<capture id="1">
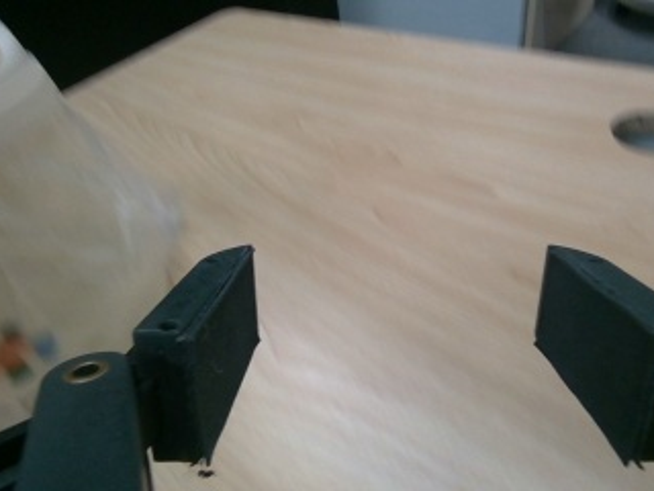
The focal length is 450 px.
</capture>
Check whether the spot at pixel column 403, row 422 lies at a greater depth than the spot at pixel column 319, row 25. no
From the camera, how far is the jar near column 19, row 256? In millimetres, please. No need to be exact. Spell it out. one hundred seventy-four millimetres
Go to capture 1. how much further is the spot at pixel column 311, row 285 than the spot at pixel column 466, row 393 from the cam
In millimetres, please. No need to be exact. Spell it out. sixty-two millimetres
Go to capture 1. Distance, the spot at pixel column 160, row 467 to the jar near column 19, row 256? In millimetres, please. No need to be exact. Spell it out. one hundred four millimetres
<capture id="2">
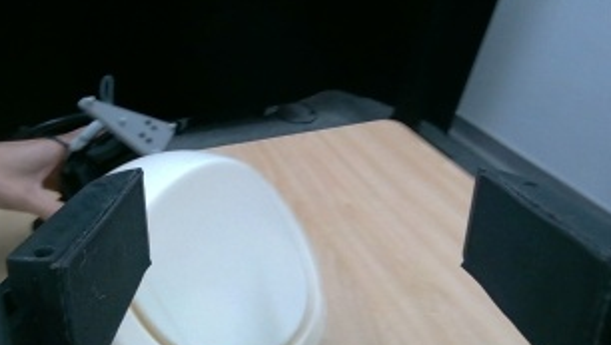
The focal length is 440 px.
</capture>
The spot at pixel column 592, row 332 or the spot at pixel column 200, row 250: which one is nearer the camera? the spot at pixel column 592, row 332
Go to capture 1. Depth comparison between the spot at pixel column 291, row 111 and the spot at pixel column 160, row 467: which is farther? the spot at pixel column 291, row 111
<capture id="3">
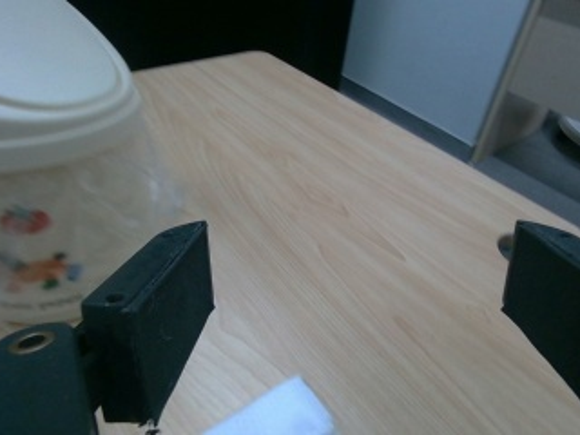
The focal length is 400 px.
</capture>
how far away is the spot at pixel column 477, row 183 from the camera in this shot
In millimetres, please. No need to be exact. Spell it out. four hundred thirty-seven millimetres
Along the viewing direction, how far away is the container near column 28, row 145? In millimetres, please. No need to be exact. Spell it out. one hundred ninety-six millimetres
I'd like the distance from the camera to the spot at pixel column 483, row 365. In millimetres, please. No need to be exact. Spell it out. two hundred sixty-seven millimetres
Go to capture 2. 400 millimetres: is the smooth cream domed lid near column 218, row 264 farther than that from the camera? no
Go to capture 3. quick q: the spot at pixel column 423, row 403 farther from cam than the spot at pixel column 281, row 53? no
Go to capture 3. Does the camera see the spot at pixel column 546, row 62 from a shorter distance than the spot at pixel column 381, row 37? yes
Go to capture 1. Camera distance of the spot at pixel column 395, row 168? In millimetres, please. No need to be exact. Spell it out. three hundred nine millimetres
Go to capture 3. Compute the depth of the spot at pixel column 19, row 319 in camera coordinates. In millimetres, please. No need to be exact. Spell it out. two hundred sixty millimetres
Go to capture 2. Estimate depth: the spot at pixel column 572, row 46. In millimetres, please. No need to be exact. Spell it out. one thousand four hundred seventy-two millimetres
